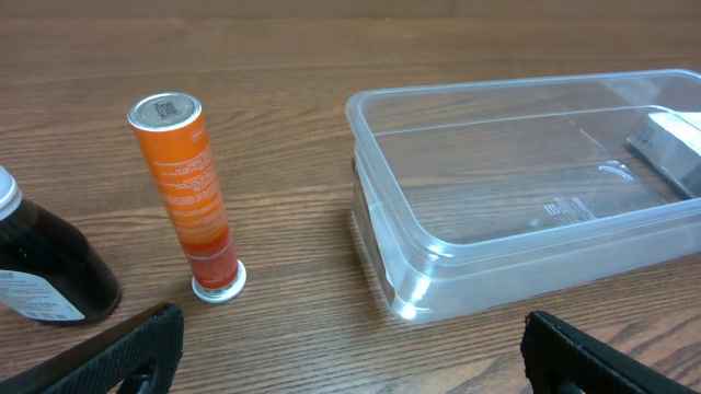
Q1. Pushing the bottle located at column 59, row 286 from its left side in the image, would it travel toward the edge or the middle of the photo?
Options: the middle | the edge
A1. the middle

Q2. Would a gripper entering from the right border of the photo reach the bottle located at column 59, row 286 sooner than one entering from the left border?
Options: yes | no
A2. no

